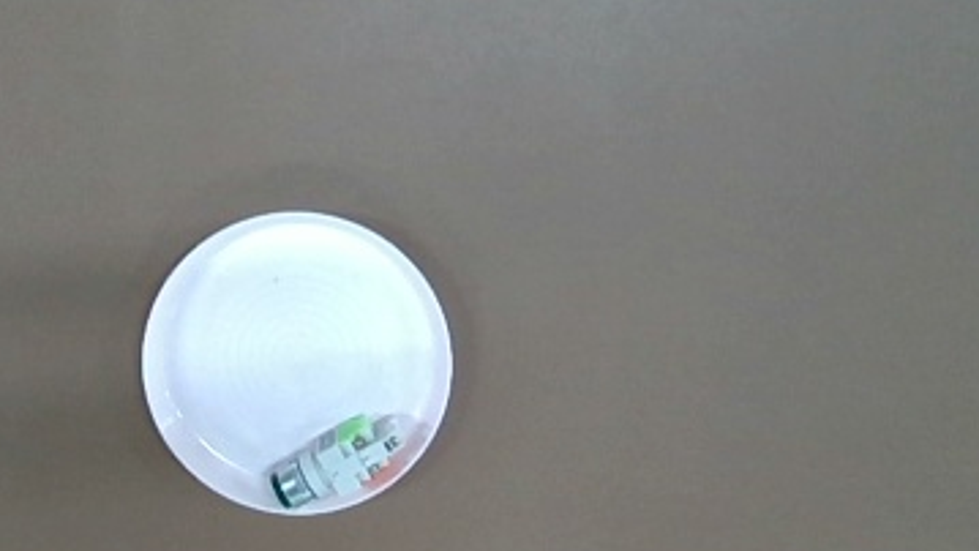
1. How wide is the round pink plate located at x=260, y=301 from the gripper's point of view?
0.189 meters
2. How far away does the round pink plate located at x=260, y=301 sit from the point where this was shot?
0.642 meters
